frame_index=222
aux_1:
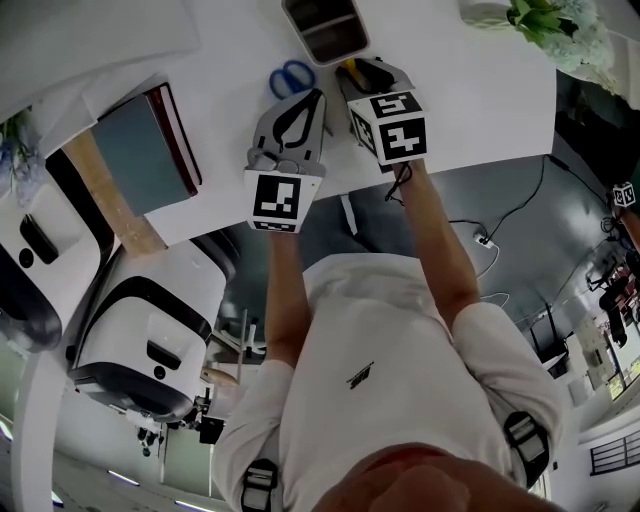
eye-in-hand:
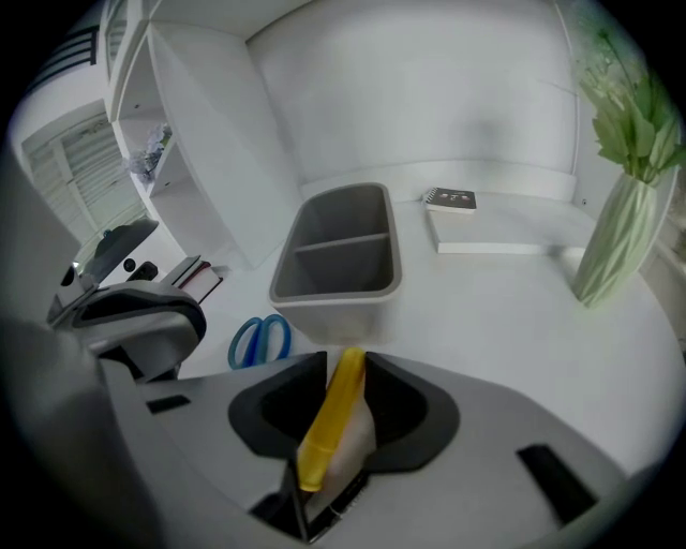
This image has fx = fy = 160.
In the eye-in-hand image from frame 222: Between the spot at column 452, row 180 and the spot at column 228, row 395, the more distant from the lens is the spot at column 452, row 180.
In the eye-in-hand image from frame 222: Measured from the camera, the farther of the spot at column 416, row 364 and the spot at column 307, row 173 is the spot at column 307, row 173.
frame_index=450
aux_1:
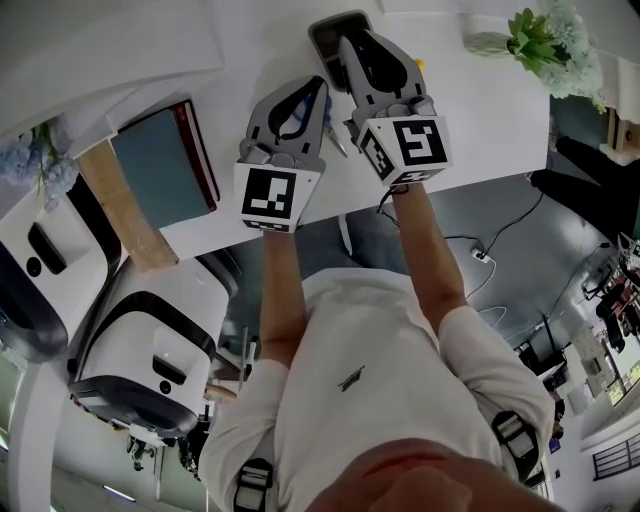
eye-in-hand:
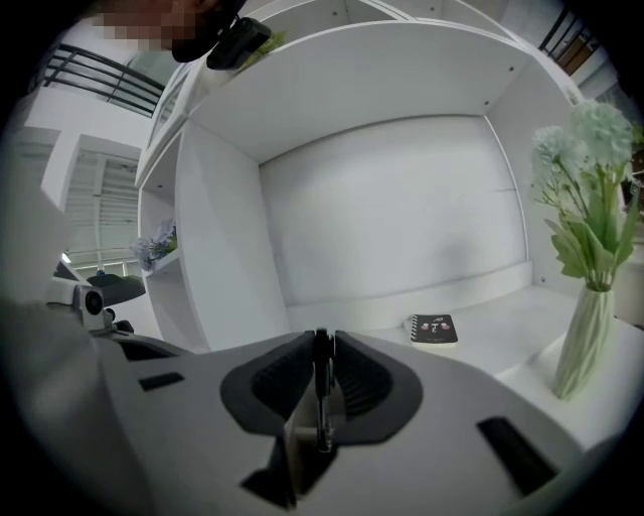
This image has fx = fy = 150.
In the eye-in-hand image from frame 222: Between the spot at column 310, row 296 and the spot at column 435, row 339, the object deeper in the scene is the spot at column 435, row 339.
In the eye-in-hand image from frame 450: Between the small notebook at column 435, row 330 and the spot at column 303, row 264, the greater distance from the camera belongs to the spot at column 303, row 264.
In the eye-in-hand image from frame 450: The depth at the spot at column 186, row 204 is 181 mm.
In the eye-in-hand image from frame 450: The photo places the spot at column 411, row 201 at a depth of 310 mm.
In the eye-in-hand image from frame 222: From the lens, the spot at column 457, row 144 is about 232 mm away.
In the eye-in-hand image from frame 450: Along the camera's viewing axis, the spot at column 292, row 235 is 393 mm out.
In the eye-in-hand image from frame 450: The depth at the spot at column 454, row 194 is 278 mm.
